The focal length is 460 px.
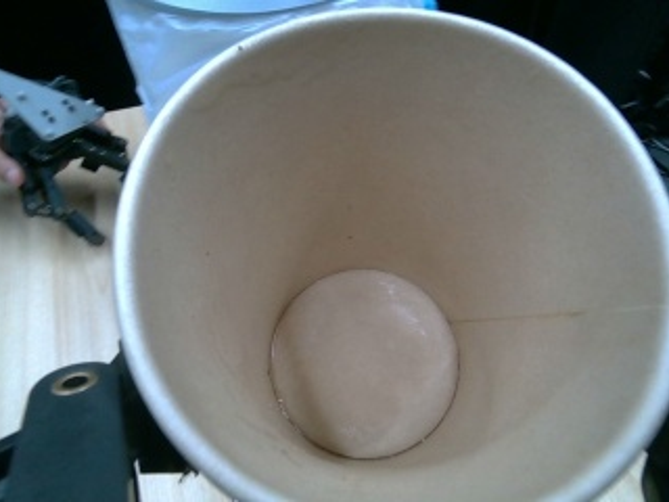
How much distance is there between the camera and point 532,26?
1.530 meters

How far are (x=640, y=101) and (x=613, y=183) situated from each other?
199.7cm

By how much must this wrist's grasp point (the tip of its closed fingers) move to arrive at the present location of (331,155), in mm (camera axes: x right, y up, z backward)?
(-8, 30, 2)

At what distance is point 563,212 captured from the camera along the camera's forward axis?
0.086 m

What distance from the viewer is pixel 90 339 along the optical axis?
383 millimetres

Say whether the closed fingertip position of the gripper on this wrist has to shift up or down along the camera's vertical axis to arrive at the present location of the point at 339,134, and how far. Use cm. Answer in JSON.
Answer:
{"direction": "up", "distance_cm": 3.3}

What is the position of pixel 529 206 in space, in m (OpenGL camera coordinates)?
(0.040, 0.009, -0.093)

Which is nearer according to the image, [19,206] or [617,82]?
[19,206]

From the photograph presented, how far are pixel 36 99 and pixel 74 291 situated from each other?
6.77 inches

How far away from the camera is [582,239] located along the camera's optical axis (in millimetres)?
83

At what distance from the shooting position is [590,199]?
0.265 ft

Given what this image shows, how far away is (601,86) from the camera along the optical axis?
1.631 meters

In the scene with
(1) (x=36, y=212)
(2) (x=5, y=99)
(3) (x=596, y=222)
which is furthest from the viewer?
(1) (x=36, y=212)

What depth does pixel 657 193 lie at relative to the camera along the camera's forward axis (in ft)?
0.227

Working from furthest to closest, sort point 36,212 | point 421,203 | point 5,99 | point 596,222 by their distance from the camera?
1. point 36,212
2. point 5,99
3. point 421,203
4. point 596,222

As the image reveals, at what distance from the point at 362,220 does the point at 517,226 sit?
0.053m

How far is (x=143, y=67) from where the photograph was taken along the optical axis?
0.382m

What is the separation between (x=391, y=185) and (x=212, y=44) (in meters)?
0.346

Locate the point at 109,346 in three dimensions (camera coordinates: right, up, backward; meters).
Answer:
(-0.189, -0.080, -0.380)

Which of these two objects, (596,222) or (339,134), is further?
(339,134)

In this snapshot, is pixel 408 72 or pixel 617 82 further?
pixel 617 82

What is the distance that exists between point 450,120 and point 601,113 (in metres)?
0.029

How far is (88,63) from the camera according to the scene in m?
1.367

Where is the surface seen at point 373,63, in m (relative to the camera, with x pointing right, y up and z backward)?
(0.008, 0.037, -0.090)

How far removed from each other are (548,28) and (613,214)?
1735 millimetres

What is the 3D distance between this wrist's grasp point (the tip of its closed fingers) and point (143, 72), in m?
0.354

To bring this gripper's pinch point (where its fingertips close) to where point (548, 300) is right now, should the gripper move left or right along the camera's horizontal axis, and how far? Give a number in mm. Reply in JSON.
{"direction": "right", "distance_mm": 35}
